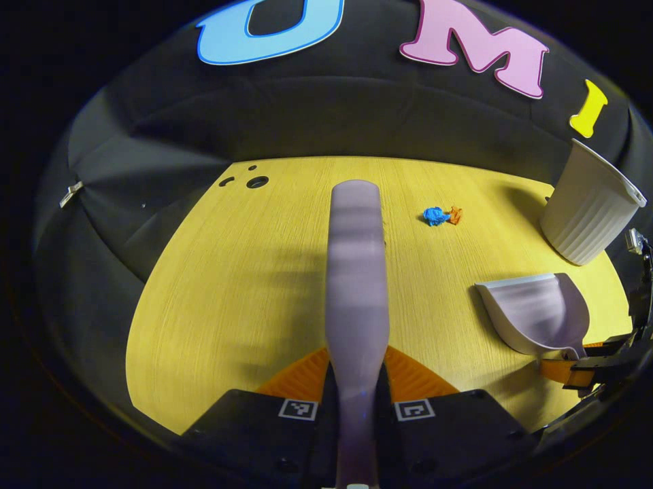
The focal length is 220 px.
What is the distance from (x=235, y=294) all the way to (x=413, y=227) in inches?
12.02

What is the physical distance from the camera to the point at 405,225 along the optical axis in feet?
1.150

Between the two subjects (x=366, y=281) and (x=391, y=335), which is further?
(x=391, y=335)

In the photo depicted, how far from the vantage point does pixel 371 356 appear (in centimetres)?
9.6

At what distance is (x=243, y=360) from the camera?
0.209m

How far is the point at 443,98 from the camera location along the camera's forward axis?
312mm

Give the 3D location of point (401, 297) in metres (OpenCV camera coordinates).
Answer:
(0.094, 0.077, 0.256)

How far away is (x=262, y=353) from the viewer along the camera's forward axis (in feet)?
0.708

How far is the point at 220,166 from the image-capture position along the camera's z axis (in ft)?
1.770

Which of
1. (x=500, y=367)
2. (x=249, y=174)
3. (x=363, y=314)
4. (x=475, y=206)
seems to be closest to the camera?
(x=363, y=314)

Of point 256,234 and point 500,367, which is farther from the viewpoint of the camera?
point 256,234

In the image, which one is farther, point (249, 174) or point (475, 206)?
point (249, 174)

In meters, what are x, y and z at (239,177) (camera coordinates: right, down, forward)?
(-0.236, -0.199, 0.521)

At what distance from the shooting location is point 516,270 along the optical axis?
10.18 inches

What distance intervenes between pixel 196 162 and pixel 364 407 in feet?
2.156

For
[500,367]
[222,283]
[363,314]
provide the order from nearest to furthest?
[363,314]
[500,367]
[222,283]

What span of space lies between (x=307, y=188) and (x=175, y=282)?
0.333 metres

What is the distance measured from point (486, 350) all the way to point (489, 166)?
1.824 ft

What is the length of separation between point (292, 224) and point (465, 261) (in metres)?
0.293

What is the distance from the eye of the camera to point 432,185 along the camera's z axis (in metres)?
0.442

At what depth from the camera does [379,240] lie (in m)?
0.130

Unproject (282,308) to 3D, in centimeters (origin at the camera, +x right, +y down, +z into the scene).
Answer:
(-5.7, 9.0, 25.8)

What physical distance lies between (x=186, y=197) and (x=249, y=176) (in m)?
0.215
